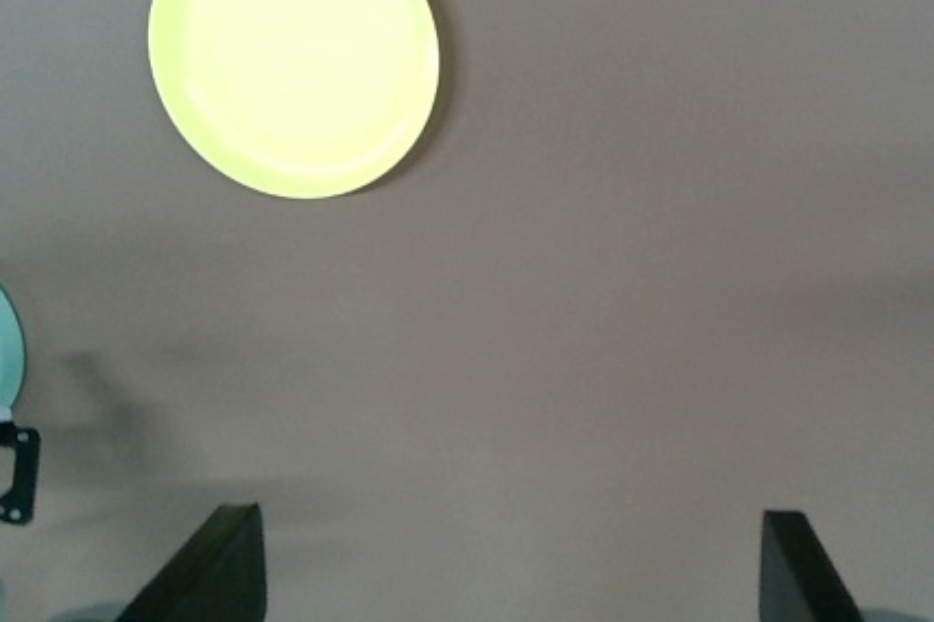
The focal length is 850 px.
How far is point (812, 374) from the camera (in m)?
0.598
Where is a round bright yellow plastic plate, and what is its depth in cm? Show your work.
Location: (293, 25)
Edge pixels: (149, 49), (437, 49)
Apparent size = 437 − 149 = 288 px
Real size ≈ 18.3 cm
Depth = focal length × real size / apparent size = 850 × 18.3 / 288 = 54.0 cm
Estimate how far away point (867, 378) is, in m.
0.598
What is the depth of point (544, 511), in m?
0.634
